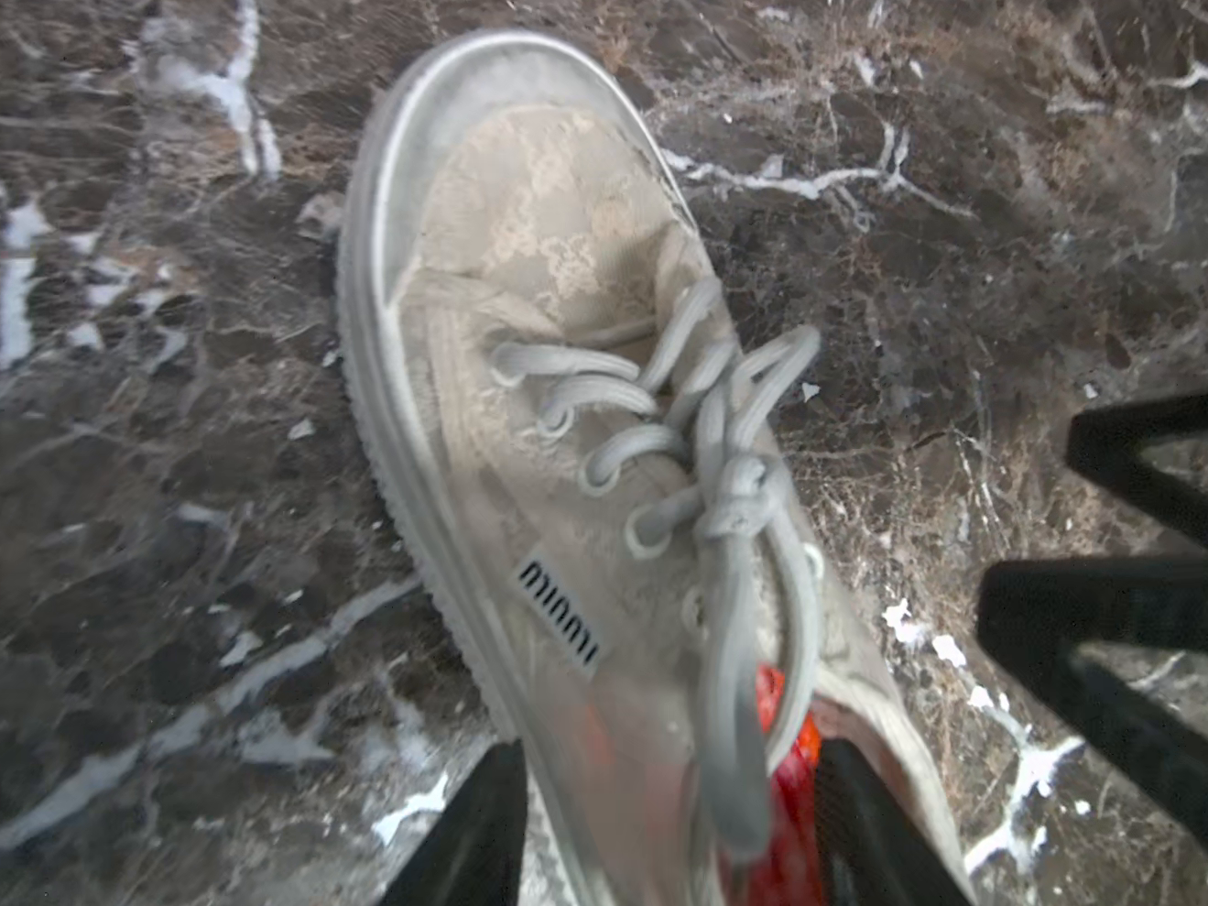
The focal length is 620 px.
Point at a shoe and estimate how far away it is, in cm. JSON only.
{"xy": [561, 398], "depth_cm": 12.0}
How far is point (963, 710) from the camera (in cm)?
21.8
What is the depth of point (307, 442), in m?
0.16
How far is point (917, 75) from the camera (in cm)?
28.2
